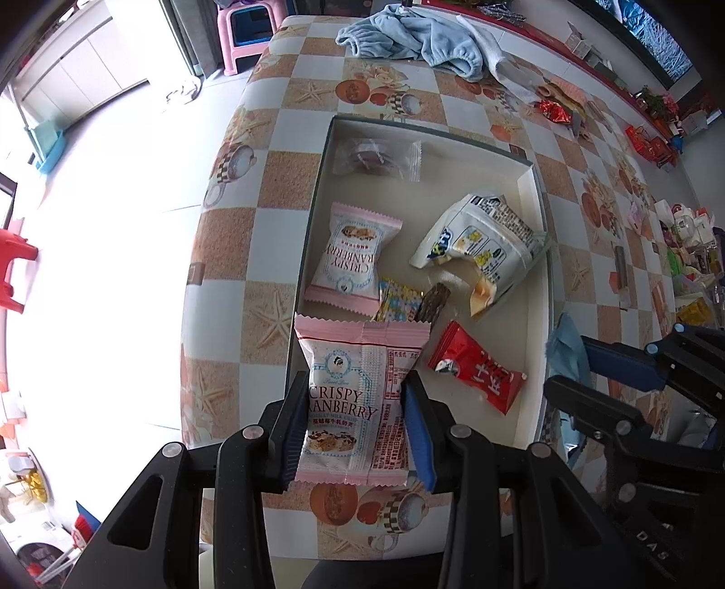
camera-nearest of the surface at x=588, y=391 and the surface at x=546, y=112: The surface at x=588, y=391.
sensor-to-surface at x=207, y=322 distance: 20.4 cm.
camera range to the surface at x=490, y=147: 21.5 cm.
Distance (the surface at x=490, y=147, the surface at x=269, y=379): 29.0 cm.
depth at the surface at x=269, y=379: 20.3 cm.
